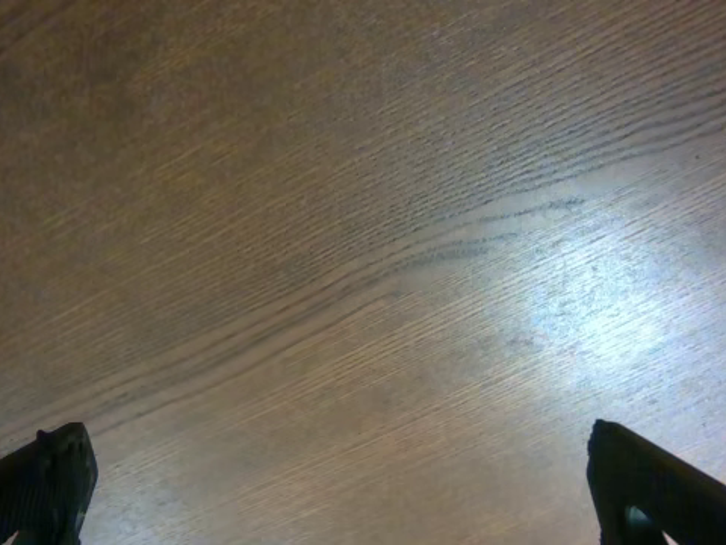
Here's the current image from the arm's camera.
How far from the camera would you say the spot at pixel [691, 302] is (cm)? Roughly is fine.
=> ~27 cm.
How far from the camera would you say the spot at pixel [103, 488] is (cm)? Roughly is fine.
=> ~26 cm.
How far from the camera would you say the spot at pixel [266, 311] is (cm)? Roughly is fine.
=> ~24 cm.
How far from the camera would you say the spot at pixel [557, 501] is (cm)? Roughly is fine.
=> ~31 cm.
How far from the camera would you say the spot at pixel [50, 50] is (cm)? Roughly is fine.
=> ~18 cm.
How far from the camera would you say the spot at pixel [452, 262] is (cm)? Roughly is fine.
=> ~24 cm.
